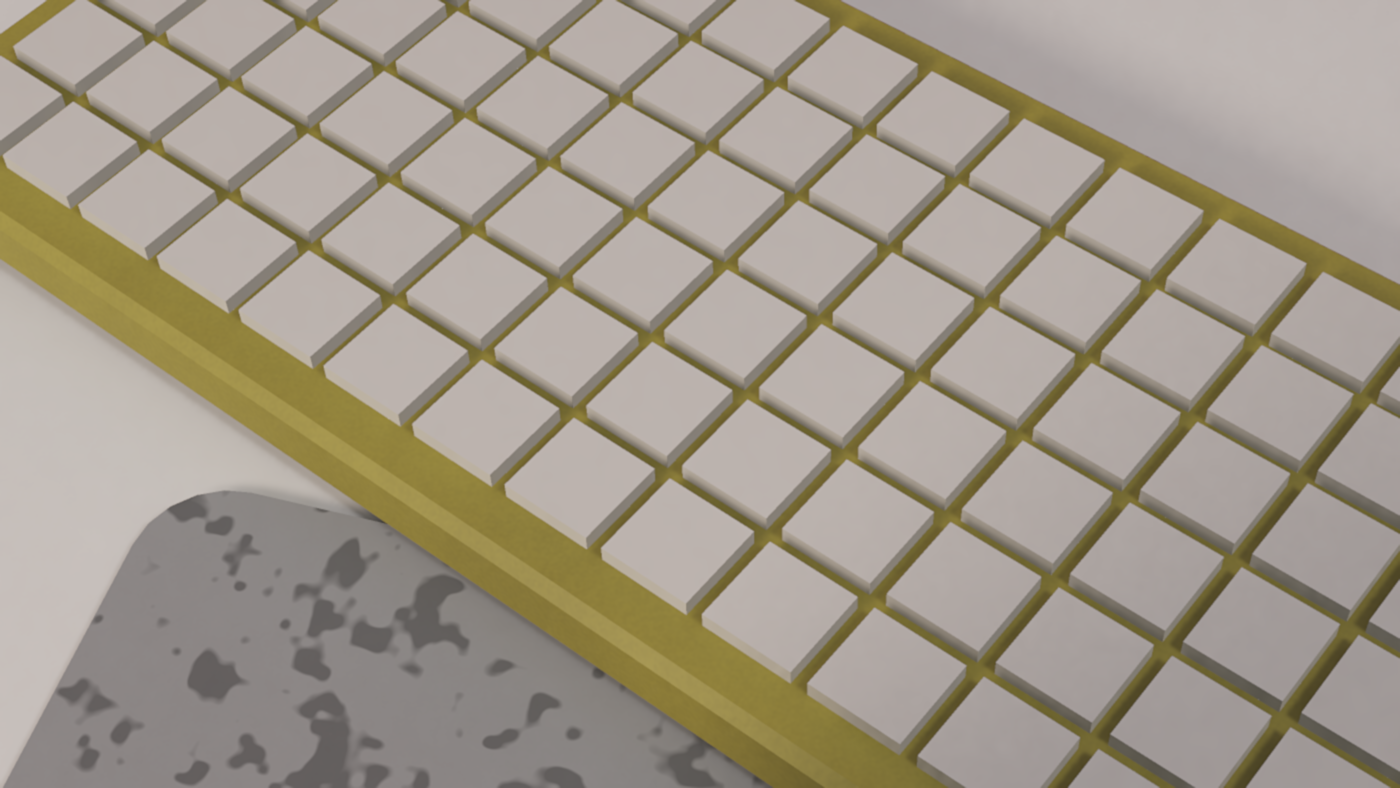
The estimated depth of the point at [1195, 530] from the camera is 0.354 m.
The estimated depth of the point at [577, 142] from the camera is 0.404 m.
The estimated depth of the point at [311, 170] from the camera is 0.402 m.
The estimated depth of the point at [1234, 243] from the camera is 0.386 m.
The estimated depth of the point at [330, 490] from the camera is 0.384 m.
